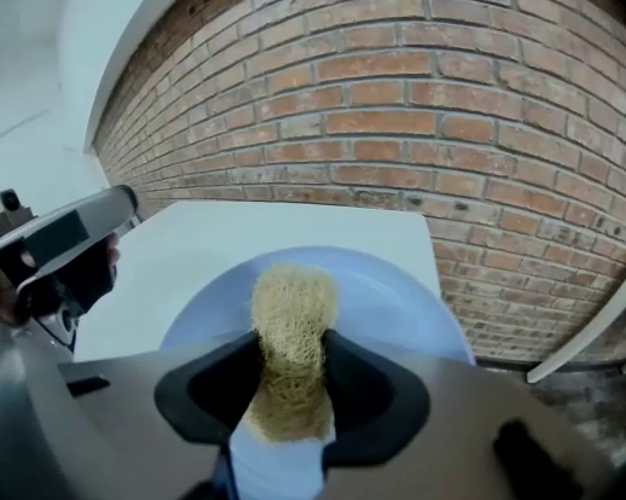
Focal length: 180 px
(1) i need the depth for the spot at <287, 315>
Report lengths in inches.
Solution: The spot at <287, 315> sits about 3.7 in away.
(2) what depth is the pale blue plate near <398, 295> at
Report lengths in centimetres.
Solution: Depth: 18.0 cm.
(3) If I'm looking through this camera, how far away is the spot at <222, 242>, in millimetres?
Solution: 333 mm or so.
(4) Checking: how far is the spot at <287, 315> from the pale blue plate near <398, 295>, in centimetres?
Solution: approx 13.3 cm
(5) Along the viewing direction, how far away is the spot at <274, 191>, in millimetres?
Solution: 544 mm.
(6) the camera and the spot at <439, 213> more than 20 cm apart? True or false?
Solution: true
